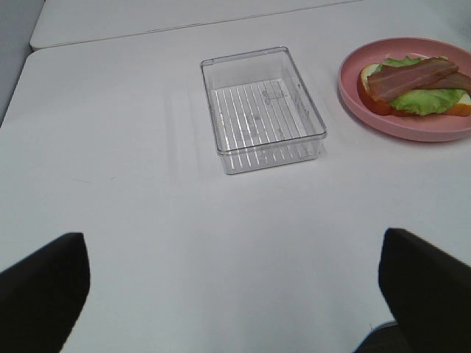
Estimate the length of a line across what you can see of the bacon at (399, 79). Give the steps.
Actual size ≈ 11.8 cm
Opposite edges: (370, 92), (446, 60)
Size in the image = √((446 - 370)² + (92 - 60)²) = 82 px
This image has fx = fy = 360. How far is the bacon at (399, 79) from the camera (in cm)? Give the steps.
Depth = focal length · actual size / size in the image = 360 · 11.8 / 82 = 51.8 cm
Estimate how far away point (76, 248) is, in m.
0.111
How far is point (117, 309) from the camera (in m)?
0.361
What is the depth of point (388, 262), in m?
0.116
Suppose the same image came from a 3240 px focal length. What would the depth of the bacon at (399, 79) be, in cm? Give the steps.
Depth = focal length · actual size / size in the image = 3240 · 11.8 / 82 = 466.2 cm
